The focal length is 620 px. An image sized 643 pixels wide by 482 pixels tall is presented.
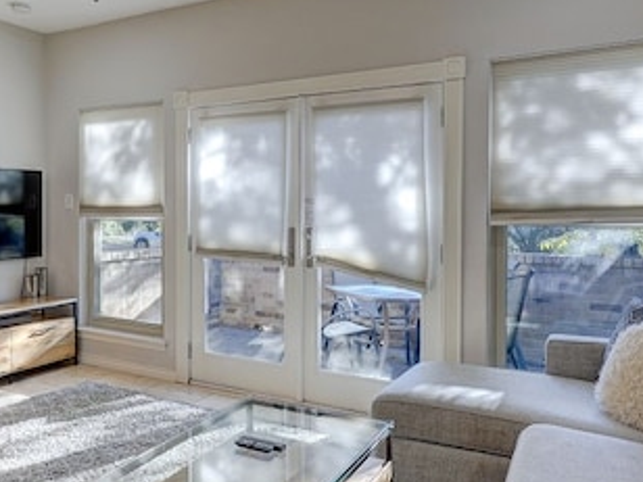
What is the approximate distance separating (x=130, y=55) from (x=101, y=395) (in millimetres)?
2511

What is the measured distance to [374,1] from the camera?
12.3 feet

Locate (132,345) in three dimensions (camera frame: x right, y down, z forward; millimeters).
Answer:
(-1470, 799, 4632)

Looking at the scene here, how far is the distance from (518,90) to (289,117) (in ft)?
4.46

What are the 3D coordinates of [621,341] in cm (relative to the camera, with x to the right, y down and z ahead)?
(118, 40, 274)

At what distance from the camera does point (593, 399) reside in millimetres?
2818

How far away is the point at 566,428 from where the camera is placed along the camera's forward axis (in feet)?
8.30

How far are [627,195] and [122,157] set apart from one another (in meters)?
3.33

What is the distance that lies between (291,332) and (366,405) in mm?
640

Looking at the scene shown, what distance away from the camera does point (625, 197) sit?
3.30 m

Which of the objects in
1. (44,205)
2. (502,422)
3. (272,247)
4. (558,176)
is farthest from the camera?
(44,205)

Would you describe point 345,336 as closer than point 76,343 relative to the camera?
Yes

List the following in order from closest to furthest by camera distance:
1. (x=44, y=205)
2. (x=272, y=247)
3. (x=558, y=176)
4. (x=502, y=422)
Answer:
(x=502, y=422) → (x=558, y=176) → (x=272, y=247) → (x=44, y=205)

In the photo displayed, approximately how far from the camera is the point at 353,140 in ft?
12.6

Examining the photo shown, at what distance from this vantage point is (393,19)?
3.71 m

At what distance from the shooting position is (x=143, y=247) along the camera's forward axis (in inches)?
184

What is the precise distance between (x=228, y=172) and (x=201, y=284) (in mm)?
838

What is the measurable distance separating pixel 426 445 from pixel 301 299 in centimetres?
145

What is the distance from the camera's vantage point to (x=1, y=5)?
411cm

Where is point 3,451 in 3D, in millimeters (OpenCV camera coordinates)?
(-1650, 1088, 3038)

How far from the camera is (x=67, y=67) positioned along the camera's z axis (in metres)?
4.79

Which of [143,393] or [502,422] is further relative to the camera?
[143,393]

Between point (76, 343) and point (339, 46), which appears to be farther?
point (76, 343)
